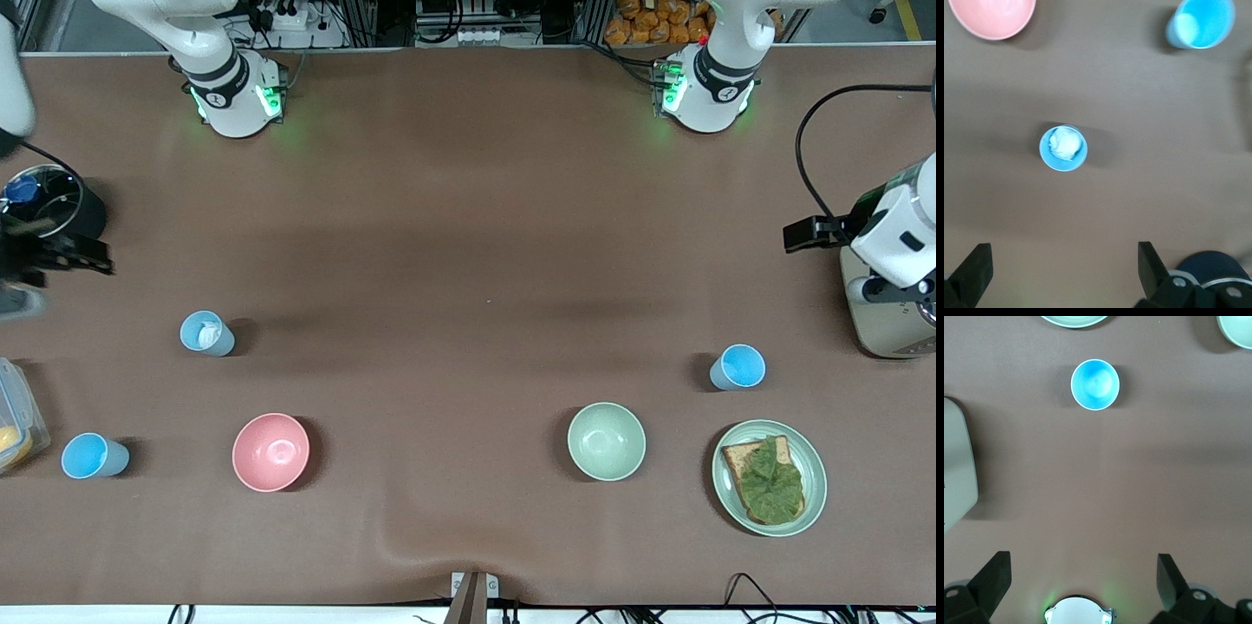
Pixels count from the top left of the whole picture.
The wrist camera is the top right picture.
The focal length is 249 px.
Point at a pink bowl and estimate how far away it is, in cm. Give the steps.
Location: (993, 16)
Opposite edges: (957, 20), (1029, 20)
Span in pixels = 1029 − 957 = 72 px
Physical span ≈ 11.1 cm
Distance = focal length × physical span / span in pixels = 249 × 11.1 / 72 = 38.4 cm
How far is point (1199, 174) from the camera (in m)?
0.495
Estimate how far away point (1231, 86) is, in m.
0.446
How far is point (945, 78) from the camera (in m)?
0.458
